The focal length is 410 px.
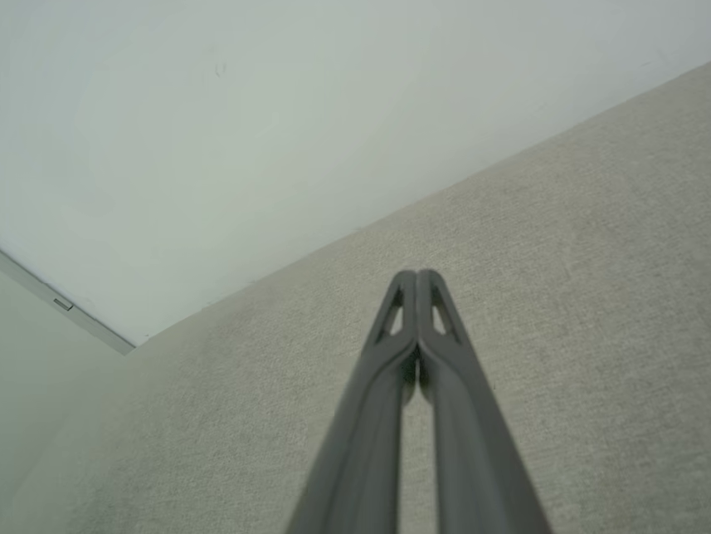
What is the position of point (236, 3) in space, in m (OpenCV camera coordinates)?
(-0.161, -0.359, 0.564)

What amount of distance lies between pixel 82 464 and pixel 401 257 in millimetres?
431

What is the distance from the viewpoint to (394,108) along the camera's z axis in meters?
0.60

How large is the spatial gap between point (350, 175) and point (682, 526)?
615mm

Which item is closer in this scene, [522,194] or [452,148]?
[522,194]

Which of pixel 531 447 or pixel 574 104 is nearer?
pixel 531 447

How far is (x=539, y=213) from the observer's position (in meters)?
0.32

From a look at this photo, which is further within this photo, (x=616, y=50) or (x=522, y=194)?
(x=616, y=50)

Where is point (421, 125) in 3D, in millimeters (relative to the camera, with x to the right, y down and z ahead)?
(99, -216, 609)

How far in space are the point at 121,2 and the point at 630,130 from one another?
67.6 centimetres

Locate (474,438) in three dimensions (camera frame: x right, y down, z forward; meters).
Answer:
(0.018, 0.026, 0.060)

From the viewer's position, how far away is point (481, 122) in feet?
1.92

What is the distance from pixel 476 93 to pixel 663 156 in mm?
336

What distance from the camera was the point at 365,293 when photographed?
0.39m

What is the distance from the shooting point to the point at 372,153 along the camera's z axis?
65.1 cm

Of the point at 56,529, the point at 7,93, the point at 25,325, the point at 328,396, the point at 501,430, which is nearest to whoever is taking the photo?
the point at 501,430

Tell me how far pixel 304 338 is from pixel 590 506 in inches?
10.83

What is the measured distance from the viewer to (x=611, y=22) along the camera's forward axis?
47.7 cm

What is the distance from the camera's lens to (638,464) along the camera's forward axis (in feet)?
0.53

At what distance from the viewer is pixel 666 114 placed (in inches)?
12.71

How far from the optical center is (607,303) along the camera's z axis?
0.22 meters

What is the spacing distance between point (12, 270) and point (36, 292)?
0.212ft

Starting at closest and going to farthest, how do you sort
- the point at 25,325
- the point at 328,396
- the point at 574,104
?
1. the point at 328,396
2. the point at 574,104
3. the point at 25,325
